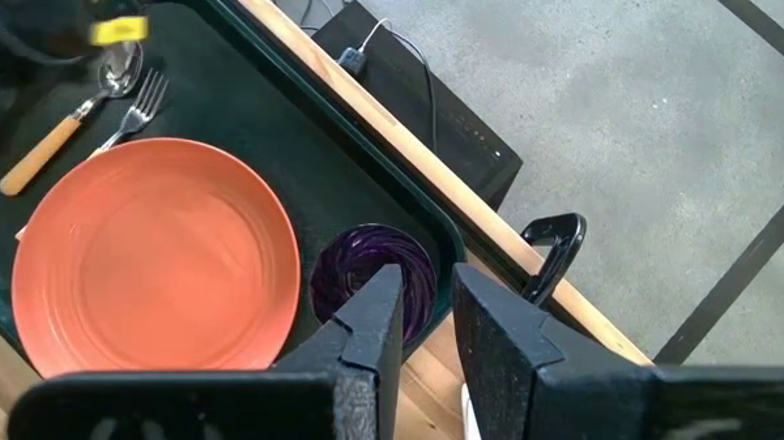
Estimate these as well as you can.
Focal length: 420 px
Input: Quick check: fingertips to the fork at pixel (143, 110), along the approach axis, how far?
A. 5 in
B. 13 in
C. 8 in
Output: B. 13 in
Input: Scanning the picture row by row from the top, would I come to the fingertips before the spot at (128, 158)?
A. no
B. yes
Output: A. no
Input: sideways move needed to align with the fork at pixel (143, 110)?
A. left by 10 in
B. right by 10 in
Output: A. left by 10 in
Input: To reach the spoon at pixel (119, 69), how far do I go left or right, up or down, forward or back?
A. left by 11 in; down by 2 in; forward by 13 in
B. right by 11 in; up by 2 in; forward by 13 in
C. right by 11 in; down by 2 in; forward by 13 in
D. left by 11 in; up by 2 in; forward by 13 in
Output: D. left by 11 in; up by 2 in; forward by 13 in
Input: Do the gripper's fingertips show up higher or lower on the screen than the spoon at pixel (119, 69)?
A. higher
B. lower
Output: B. lower
